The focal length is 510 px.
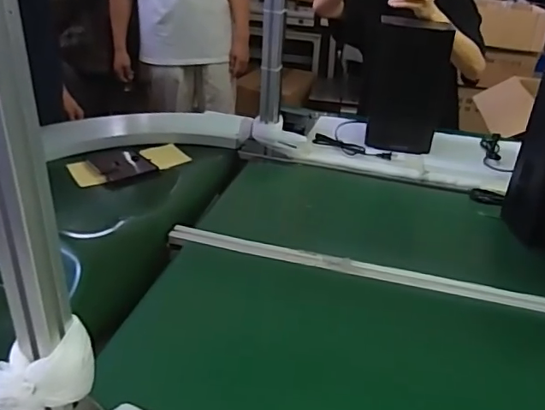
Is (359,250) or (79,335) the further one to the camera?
(359,250)

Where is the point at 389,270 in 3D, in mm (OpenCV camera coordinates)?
(230, 126, 973)

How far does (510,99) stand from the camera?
198.8 cm

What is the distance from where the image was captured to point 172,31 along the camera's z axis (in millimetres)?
2029

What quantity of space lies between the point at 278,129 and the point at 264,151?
71mm

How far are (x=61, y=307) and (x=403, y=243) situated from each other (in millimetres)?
930

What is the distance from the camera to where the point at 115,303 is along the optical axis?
0.925 m

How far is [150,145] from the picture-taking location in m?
1.369

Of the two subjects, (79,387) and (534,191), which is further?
(534,191)

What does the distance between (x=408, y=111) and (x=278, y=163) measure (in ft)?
1.312

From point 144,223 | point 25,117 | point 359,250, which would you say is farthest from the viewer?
point 359,250

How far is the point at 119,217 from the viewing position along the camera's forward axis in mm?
1060

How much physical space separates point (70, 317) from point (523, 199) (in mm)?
935

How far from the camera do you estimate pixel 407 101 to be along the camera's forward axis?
1.383m

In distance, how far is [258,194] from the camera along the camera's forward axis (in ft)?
4.260

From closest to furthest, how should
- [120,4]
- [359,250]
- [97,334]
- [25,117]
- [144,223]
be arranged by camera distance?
[25,117] < [97,334] < [144,223] < [359,250] < [120,4]

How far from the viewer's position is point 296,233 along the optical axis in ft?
4.328

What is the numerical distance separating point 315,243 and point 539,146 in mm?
583

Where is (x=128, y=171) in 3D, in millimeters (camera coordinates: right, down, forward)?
(-349, -85, 1267)

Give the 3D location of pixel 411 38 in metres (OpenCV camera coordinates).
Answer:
(0.375, -0.447, 1.317)

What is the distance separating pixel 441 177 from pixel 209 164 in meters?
0.615

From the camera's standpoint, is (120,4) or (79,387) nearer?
(79,387)

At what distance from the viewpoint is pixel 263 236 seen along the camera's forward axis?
4.254ft
